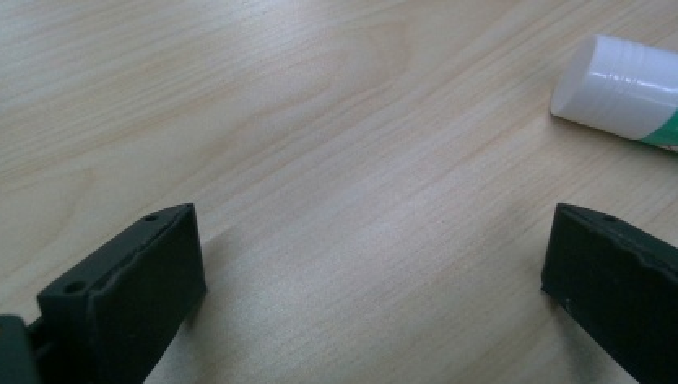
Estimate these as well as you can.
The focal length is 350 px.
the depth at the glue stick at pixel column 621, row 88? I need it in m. Its depth is about 0.102m.
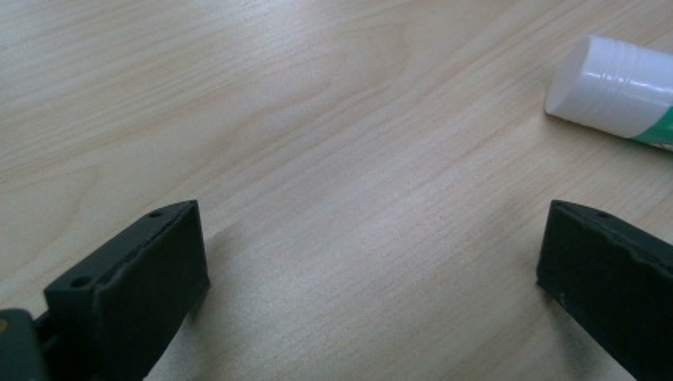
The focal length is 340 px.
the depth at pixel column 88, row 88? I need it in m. Its depth is about 0.125m.
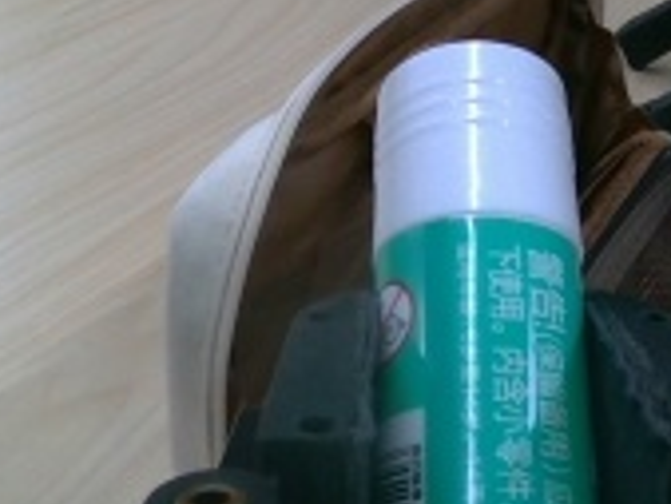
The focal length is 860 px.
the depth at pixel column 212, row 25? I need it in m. Its depth is about 0.439m.
